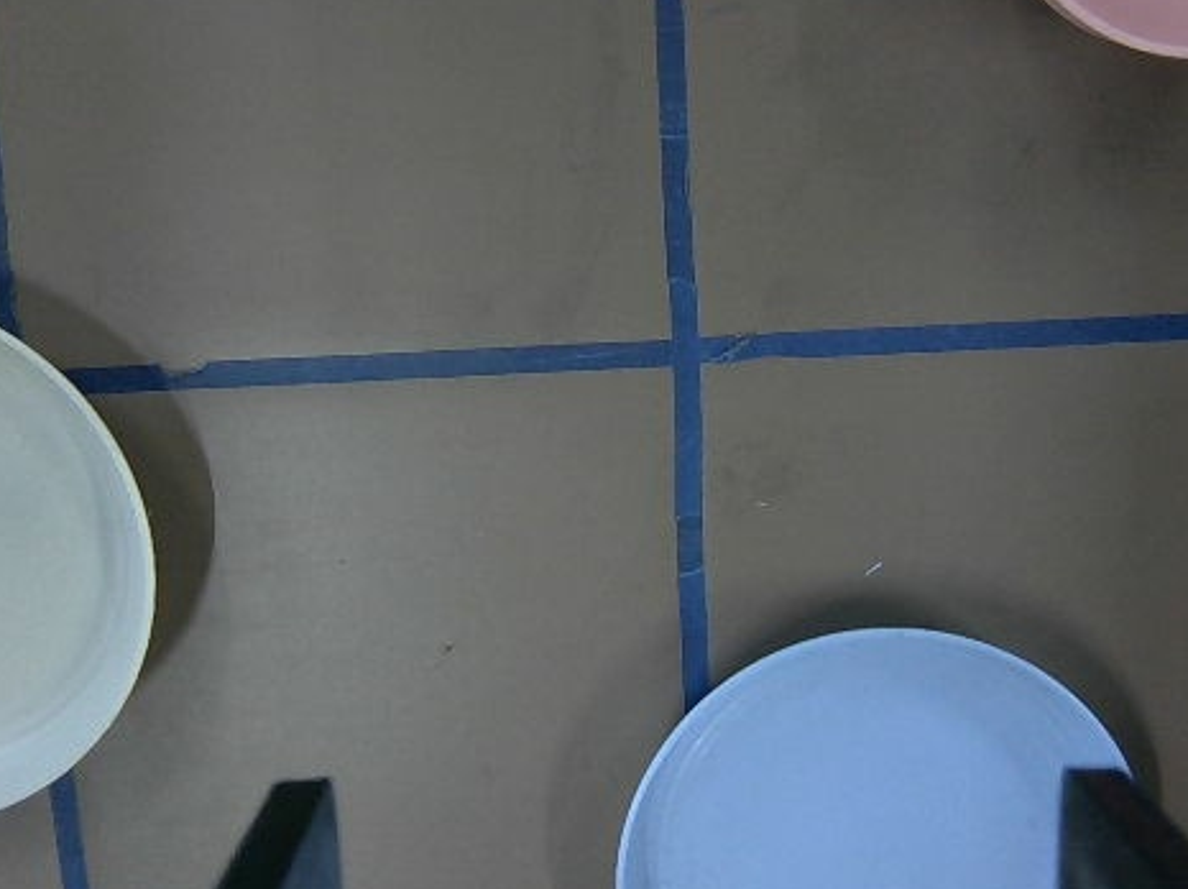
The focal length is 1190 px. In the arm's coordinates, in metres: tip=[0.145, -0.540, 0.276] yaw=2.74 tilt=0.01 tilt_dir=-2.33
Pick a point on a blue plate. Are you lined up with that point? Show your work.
Blue plate: pixel (844, 821)
Spot straight below the gripper: (634, 453)
Gap right in the picture ≈ 0.078 m
Gap up in the picture ≈ -0.147 m
Picture right, in the arm's axes = (cos(yaw), sin(yaw)) = (cos(2.74), sin(2.74)) = (-0.920, 0.391)
Picture up, in the arm's axes = (-sin(yaw), cos(yaw)) = (-0.391, -0.920)
Move = gap right * picture right + gap up * picture up = 0.078 * (-0.920, 0.391) + (-0.147) * (-0.391, -0.920) = (-0.014, 0.166) m
Goal = tip + move = (0.145, -0.540) + (-0.014, 0.166) = (0.131, -0.374) m
Length of the move = sqrt((-0.014)^2 + 0.166^2) = 0.167 m
Lined up (within 0.02 m)? 0.167 >= 0.02, so no
